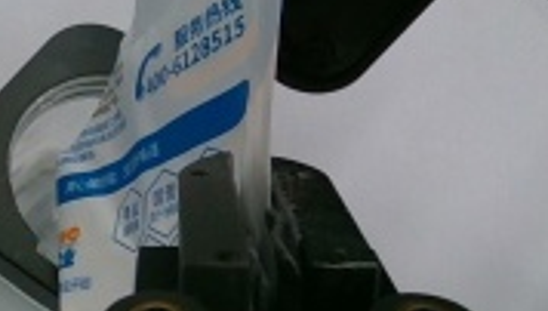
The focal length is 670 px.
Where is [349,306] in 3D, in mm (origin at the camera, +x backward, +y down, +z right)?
(-82, 18, 9)

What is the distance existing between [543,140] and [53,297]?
302 mm

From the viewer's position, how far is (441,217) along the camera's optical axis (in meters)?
0.323

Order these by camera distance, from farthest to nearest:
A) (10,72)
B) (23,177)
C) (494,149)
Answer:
(494,149), (10,72), (23,177)

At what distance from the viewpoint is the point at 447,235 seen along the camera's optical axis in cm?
32.0

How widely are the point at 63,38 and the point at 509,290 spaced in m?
0.240

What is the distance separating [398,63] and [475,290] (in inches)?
4.68

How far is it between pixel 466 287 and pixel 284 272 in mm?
244

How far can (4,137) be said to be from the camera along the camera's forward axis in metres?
0.158

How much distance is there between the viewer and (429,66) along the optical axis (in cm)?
36.3

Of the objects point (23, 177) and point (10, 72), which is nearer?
point (23, 177)

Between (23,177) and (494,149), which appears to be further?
(494,149)

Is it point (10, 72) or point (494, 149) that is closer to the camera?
point (10, 72)

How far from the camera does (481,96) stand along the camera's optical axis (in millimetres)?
371

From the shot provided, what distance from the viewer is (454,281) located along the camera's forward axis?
310mm

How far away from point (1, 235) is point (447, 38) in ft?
0.948

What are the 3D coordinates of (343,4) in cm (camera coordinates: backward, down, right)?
(-17.4, -3.7, 1.7)

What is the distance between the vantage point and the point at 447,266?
1.025ft

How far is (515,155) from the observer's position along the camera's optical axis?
36.3 cm

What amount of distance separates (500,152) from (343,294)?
297mm

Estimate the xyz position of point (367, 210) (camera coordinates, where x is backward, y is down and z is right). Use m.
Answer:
(-0.305, 0.025, 0.041)

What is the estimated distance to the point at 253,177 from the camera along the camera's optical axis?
0.102 metres

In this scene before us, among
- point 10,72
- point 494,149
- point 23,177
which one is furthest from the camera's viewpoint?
point 494,149
